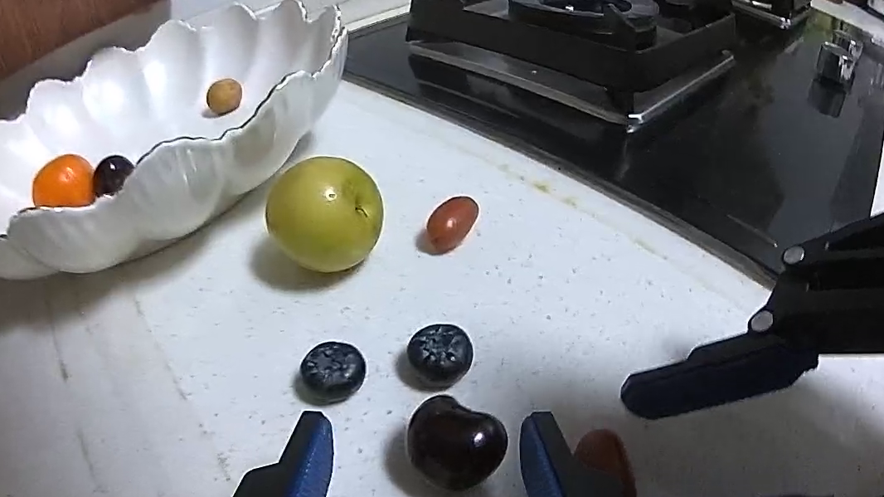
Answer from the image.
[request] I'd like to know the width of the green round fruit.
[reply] Approximately 1.9 inches.
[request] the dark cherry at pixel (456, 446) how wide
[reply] Somewhere near 1.1 inches.
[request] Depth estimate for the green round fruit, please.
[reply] It's roughly 7.4 inches from the lens.
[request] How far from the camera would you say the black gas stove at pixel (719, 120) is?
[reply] Estimated at 11.1 inches.
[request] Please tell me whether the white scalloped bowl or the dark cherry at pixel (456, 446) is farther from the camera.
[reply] I'd go with the white scalloped bowl.
